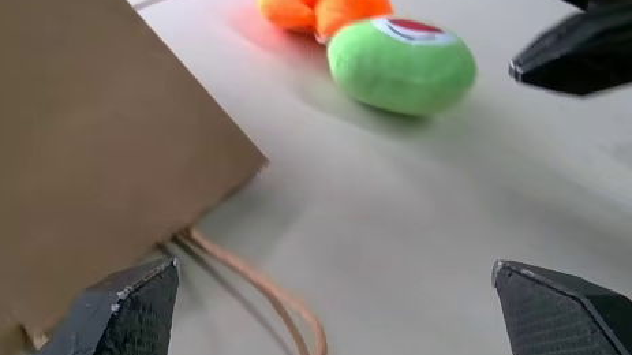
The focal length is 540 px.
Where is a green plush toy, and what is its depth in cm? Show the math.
Pixel: (396, 66)
Edge pixels: (328, 47), (472, 83)
Size in the image = √((472 − 328)² + (83 − 47)²) = 148 px
Real size ≈ 9.1 cm
Depth = focal length × real size / size in the image = 540 × 9.1 / 148 = 33.2 cm
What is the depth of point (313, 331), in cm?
22.6
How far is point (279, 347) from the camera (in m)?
0.217
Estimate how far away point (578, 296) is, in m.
0.076
